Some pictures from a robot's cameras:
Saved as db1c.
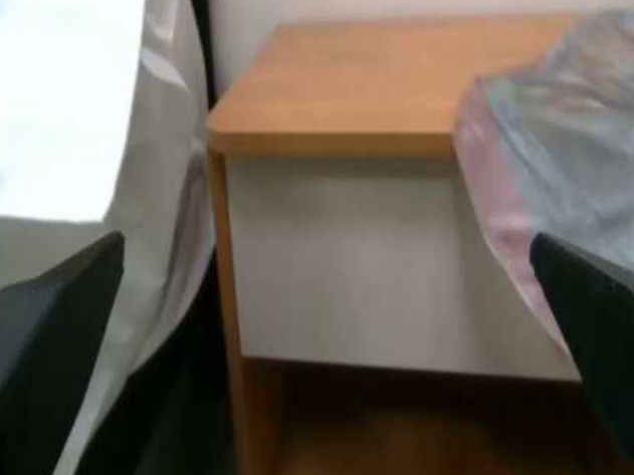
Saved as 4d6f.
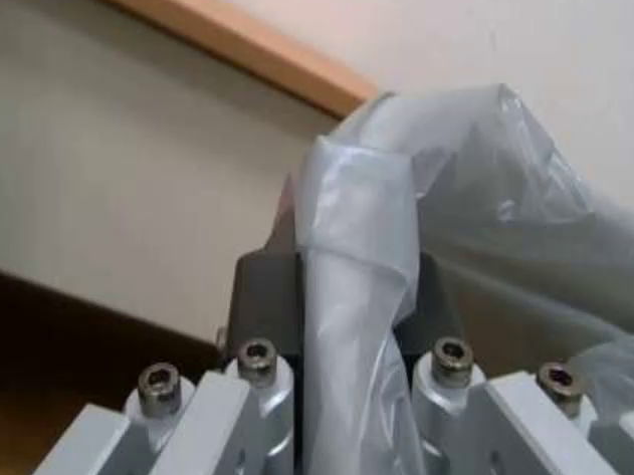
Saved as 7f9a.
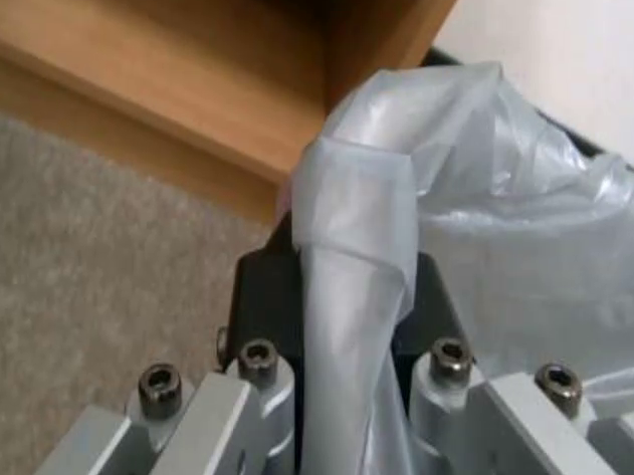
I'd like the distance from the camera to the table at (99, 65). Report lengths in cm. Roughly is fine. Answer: 38 centimeters.
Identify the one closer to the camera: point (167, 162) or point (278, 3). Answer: Point (167, 162).
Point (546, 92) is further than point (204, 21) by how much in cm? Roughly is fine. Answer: 27 centimeters.
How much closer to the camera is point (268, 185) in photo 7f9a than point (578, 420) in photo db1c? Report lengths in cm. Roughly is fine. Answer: 20 centimeters.
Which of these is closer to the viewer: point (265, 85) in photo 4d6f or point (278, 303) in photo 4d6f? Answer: Point (278, 303) in photo 4d6f.
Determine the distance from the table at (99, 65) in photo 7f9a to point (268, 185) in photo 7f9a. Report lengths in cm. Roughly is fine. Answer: 16 centimeters.
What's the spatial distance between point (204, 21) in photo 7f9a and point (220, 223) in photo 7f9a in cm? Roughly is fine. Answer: 15 centimeters.
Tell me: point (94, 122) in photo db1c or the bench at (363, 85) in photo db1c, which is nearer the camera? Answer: Point (94, 122) in photo db1c.
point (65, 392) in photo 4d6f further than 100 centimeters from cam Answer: No.
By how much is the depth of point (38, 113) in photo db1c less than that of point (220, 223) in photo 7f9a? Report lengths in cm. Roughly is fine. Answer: 34 centimeters.
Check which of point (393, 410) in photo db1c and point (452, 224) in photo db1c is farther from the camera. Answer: Point (393, 410) in photo db1c.
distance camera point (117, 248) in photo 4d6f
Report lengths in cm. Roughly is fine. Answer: 30 centimeters.
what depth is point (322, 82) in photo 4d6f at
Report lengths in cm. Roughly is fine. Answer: 28 centimeters.
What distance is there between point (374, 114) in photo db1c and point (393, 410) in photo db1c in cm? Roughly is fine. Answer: 42 centimeters.
